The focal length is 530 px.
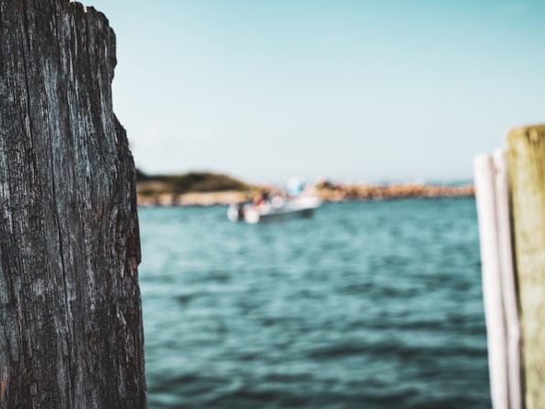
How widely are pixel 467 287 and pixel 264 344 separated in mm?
7780

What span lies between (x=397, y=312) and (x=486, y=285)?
34.5ft

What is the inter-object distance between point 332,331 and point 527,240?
30.0 feet

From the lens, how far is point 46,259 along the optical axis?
1.14 meters

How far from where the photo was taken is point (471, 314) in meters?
11.9

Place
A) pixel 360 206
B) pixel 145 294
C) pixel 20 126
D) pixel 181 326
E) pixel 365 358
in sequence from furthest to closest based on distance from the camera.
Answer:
pixel 360 206
pixel 145 294
pixel 181 326
pixel 365 358
pixel 20 126

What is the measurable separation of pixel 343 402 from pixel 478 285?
9.67m

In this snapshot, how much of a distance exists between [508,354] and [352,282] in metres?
15.1

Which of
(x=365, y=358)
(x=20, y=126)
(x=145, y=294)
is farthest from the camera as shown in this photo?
(x=145, y=294)

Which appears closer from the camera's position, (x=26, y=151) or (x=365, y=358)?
(x=26, y=151)

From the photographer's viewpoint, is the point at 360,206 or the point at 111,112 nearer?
the point at 111,112

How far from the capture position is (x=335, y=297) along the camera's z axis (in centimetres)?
1449

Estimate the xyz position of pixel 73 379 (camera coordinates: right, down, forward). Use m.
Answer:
(-0.45, 0.39, 1.16)

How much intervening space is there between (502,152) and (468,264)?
19918 millimetres

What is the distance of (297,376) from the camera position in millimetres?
8201

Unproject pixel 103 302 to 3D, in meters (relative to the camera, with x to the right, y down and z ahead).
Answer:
(-0.39, 0.23, 1.21)

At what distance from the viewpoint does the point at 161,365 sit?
9106 millimetres

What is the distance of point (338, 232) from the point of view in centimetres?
3839

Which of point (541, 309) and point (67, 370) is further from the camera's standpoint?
point (541, 309)

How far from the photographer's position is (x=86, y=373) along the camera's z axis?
3.88 feet

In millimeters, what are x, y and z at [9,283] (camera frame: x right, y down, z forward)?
(-563, 170, 1097)

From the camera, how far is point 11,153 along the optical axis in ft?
3.56

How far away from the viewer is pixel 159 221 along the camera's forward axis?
61.0 metres
